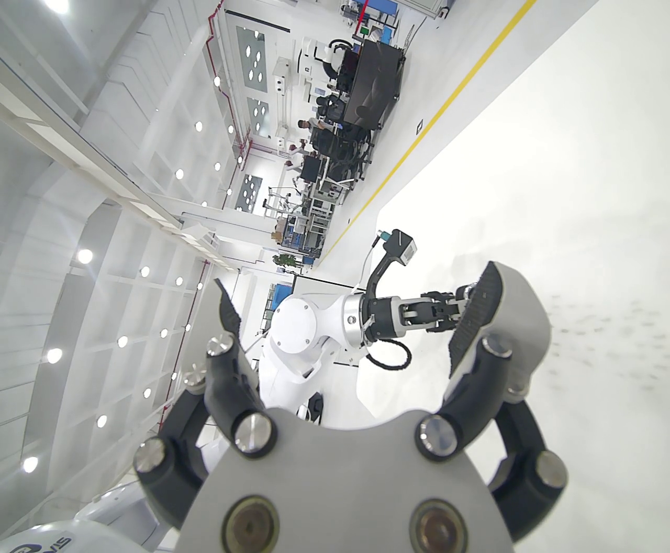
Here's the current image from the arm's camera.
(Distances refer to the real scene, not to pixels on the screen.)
How far apart, point to point, are the spot at (x=136, y=98) and the spot at (x=476, y=232)? No need to be exact. Tell me briefly.
Answer:
It's about 537 cm.
Find the depth of the spot at (x=133, y=40). No need to be exact. Tell me briefly.
Answer:
Maybe 324 cm.
Please tell me the depth of the spot at (x=136, y=98) as seen from the camera. No need to be exact. Tell me briefly.
Answer:
I'd estimate 362 cm.
Work out how far the spot at (x=146, y=303) is from the camera's viewpoint. No need to be exact. Tell me briefly.
Answer:
The spot at (x=146, y=303) sits about 539 cm away.
Tell me how far into the scene the spot at (x=527, y=205) sits, measured from the camera. No need to be exact. Tell me briefly.
Answer:
Maybe 32 cm.
Between the spot at (x=217, y=496) and the spot at (x=476, y=232), which is at greater depth? Tell me briefly.
Answer:
The spot at (x=476, y=232) is farther.
How much distance separates the camera from the spot at (x=589, y=242)? No need to be exact. Tell me briefly.
Answer:
About 24 cm from the camera.
I'd like to know the distance between the spot at (x=133, y=40) and the spot at (x=217, y=496). No need to be exact. Tell me briefly.
Answer:
It comes to 554 cm.
